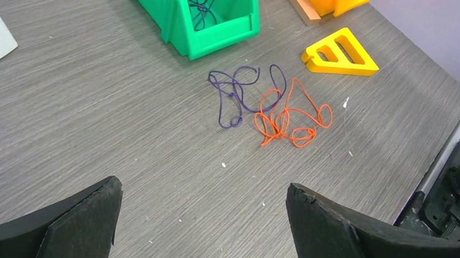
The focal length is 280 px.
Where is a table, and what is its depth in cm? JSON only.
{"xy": [97, 116], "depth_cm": 30.0}
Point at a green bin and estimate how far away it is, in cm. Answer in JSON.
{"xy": [220, 35], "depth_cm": 35.0}
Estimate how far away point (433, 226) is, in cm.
35.2
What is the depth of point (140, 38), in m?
0.363
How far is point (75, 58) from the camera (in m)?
0.324
